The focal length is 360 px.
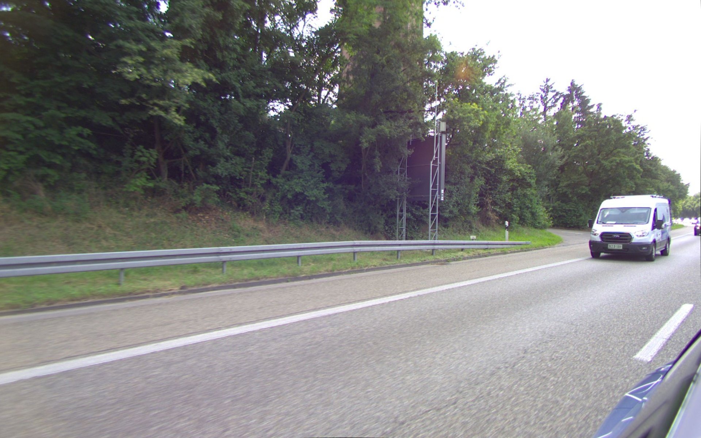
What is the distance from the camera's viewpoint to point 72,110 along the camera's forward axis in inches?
407

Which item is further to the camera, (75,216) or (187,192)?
(187,192)

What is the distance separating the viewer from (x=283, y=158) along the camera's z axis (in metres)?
16.2

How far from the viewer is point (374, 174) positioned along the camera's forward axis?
55.3 feet

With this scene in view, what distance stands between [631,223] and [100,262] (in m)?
16.9

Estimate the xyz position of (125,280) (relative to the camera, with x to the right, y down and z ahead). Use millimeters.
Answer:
(-4305, 1240, 7066)

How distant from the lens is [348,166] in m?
17.5

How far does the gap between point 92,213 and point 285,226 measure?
5.89 meters

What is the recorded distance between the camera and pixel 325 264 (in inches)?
393

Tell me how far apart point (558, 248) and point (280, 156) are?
14164 mm

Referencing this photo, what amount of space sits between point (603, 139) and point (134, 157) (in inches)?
1589

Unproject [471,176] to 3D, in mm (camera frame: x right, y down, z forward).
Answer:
(7856, -2307, 22747)

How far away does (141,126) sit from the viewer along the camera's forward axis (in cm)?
1389

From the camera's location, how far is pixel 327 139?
55.9 ft

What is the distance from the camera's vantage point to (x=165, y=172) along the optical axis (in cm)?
1342

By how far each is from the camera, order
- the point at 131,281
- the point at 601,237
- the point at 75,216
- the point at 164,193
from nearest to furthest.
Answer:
the point at 131,281, the point at 75,216, the point at 164,193, the point at 601,237

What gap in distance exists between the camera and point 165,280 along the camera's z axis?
736cm

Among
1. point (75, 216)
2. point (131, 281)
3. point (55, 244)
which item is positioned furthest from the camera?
point (75, 216)

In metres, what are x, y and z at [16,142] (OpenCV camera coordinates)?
(-9.02, -1.90, 9.95)

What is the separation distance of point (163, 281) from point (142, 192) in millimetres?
5563

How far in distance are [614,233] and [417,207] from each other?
8.15m

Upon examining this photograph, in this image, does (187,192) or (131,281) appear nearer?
(131,281)
